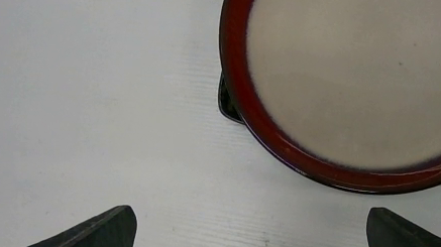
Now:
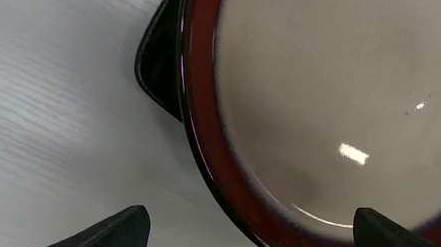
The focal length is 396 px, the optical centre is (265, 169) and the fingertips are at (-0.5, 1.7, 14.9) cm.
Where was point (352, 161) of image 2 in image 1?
[386, 113]
